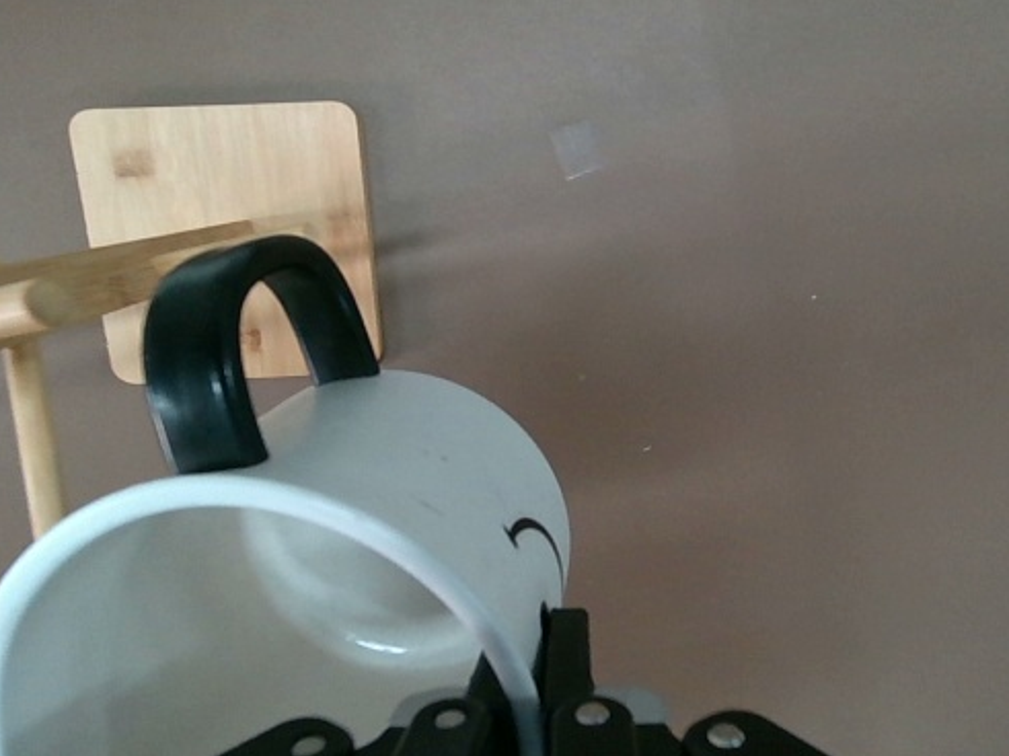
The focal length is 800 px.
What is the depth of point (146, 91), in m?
0.449
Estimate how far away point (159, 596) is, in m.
0.168
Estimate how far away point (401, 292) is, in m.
0.485
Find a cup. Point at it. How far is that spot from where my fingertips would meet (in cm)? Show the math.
Where the fingertips would meet: pixel (542, 655), depth ≈ 16.4 cm
Cup: pixel (346, 586), depth ≈ 21.5 cm
Ahead = object depth − fingertip depth = 21.5 − 16.4 = 5.1 cm
Right of the fingertips ≈ -5.6 cm
Down from the fingertips ≈ 0.1 cm
Straight-line distance = √(ahead² + right² + down²) = √(5.1² + (-5.6)² + 0.1²) = 7.6 cm
